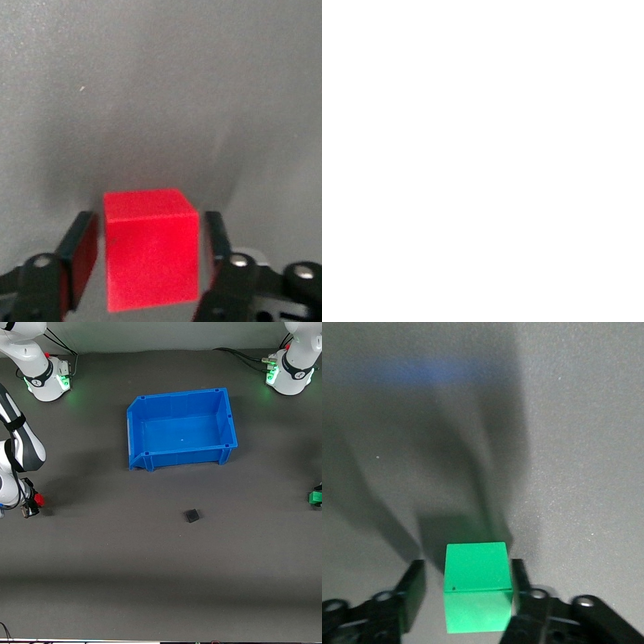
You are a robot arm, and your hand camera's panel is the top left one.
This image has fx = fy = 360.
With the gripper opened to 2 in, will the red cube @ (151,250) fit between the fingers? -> yes
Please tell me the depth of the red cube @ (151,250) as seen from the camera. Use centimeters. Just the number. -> 12.7
